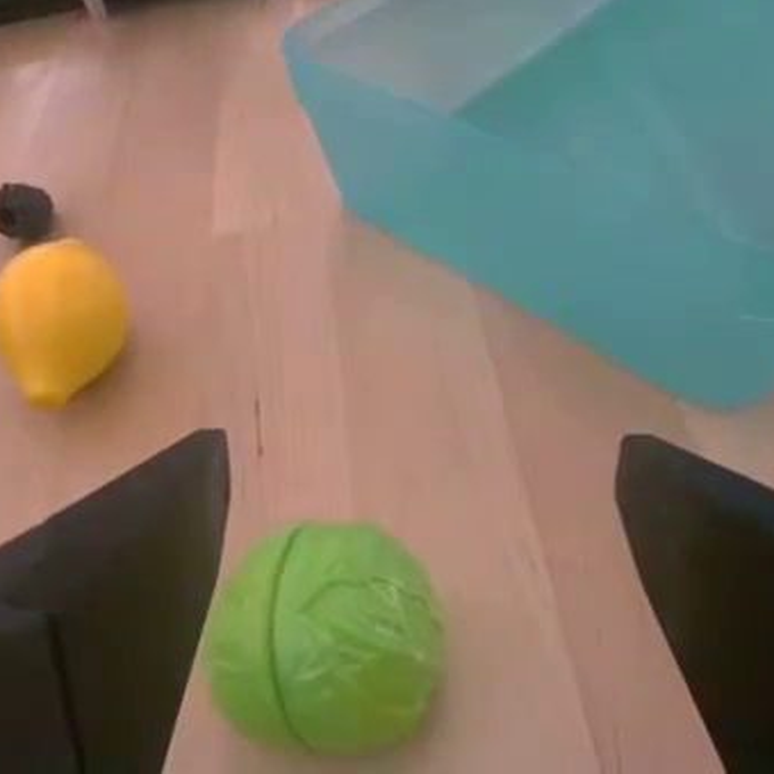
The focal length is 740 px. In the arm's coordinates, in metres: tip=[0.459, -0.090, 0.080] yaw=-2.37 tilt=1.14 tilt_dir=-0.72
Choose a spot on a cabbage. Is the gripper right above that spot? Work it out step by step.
Cabbage: pixel (322, 633)
Going straight down, the gripper lands at: (460, 699)
Error right in the picture: about -0.025 m
Error up in the picture: about 0.000 m
Picture right, in the arm's axes = (cos(yaw), sin(yaw)) = (cos(-2.37), sin(-2.37)) = (-0.717, -0.697)
Picture up, in the arm's axes = (-sin(yaw), cos(yaw)) = (0.697, -0.717)
Move = error right * picture right + error up * picture up = -0.025 * (-0.717, -0.697) + 0.000 * (0.697, -0.717) = (0.018, 0.017) m
Target = tip + move = (0.459, -0.090) + (0.018, 0.017) = (0.477, -0.073) m
Length of the move = sqrt(0.018^2 + 0.017^2) = 0.025 m
Lined up (within 0.02 m)? 0.025 >= 0.02, so no
